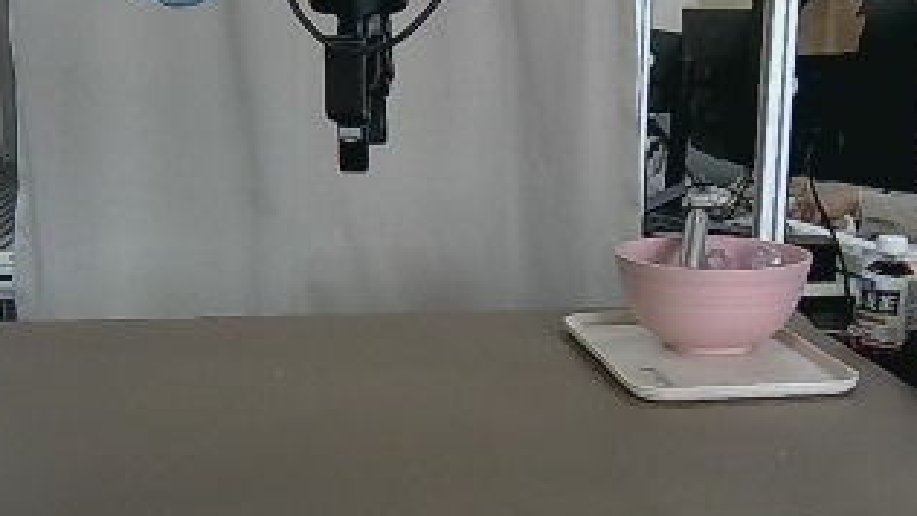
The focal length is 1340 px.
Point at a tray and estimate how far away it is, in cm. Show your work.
Location: (787, 366)
Opposite edges: (586, 349), (854, 382)
Size in pixels = √((854 − 586)² + (382 − 349)²) = 270 px
True size ≈ 25.6 cm
Depth = focal length × true size ÷ size in pixels = 1340 × 25.6 ÷ 270 = 127.1 cm
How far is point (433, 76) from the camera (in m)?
2.027
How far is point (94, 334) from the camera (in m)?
1.383
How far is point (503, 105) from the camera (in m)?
2.045
